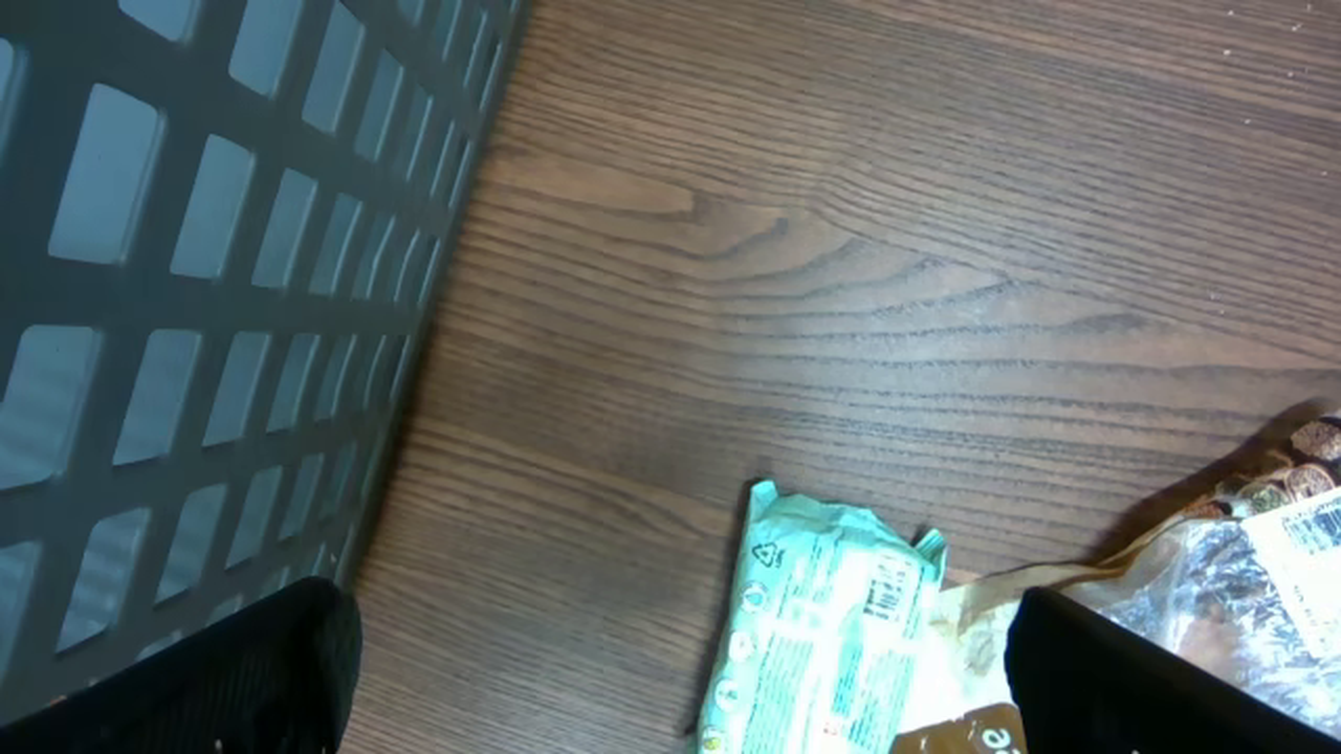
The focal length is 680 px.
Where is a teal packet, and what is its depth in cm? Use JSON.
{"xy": [834, 587], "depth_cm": 25.7}
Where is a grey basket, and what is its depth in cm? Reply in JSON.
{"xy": [244, 137], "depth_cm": 13.0}
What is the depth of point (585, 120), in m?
0.283
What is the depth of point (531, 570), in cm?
28.9
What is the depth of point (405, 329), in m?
0.255
